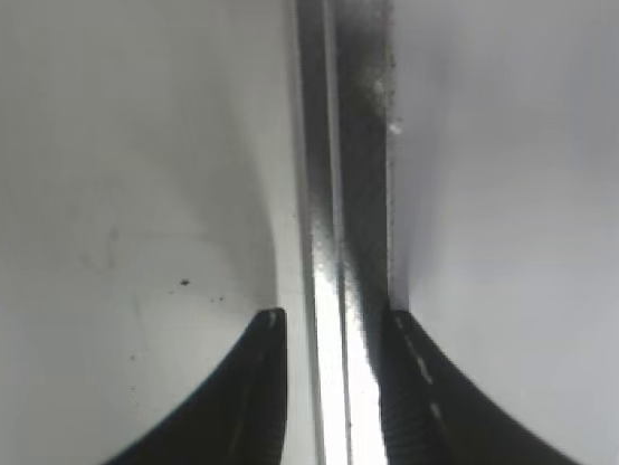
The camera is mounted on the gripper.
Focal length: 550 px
### How much distance lies between point x=228, y=6 and point x=393, y=442, point to point? Use millimetres. Roughly is fine.
85

### How far does point x=235, y=389 lie from the point of view of this shot? Use millimetres. Roughly is fine.
86

### Let me know the depth of point x=228, y=6. Use millimetres. Roughly is fine.
98

### Between point x=162, y=182 and point x=438, y=432, which is at greater depth?
point x=162, y=182

### Measure how far point x=201, y=236 and point x=162, y=182 are from each other. Use millimetres. Roughly is fine.
14

### Find the distance between point x=429, y=83 and the camera. Use millimetres. Roughly is fine.
104

